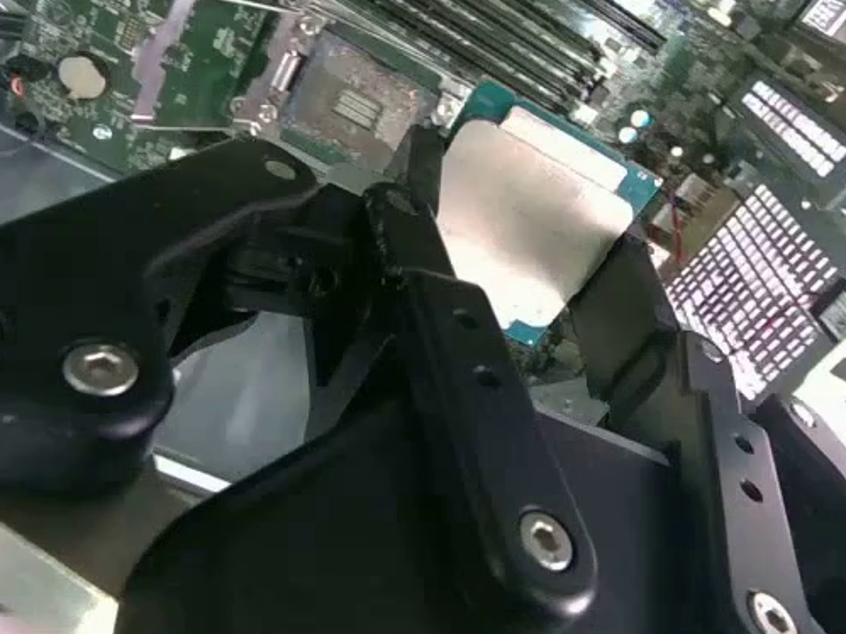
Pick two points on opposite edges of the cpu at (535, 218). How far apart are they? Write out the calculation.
Actual span ≈ 4.3 cm
Endpoints: (448, 147), (595, 267)
Span in the image = √((595 - 448)² + (267 - 147)²) = 190 px
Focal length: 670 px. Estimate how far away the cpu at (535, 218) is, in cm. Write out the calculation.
Depth = focal length · actual span / span in the image = 670 · 4.3 / 190 = 15.2 cm
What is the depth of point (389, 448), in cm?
7.3
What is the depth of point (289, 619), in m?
0.054
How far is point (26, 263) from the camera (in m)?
0.067
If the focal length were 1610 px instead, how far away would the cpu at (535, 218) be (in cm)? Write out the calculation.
Depth = focal length · actual span / span in the image = 1610 · 4.3 / 190 = 36.4 cm
